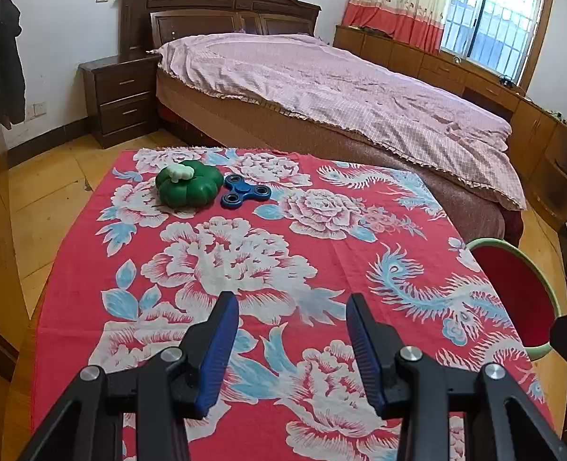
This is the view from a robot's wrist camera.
<question>which is nearer, the point at <169, 94> or the point at <275, 71>
[A] the point at <275, 71>
[B] the point at <169, 94></question>
<answer>A</answer>
<question>Check if the point at <370, 154> is closer to camera than the point at <476, 205>.
[A] No
[B] Yes</question>
<answer>A</answer>
<question>closer one? the point at <153, 140> / the point at <191, 242>
[A] the point at <191, 242>
[B] the point at <153, 140></question>
<answer>A</answer>
<question>Estimate the distance between the camera and the point at <468, 334>.
[A] 0.548 m
[B] 0.268 m
[C] 2.293 m
[D] 1.121 m</question>
<answer>B</answer>
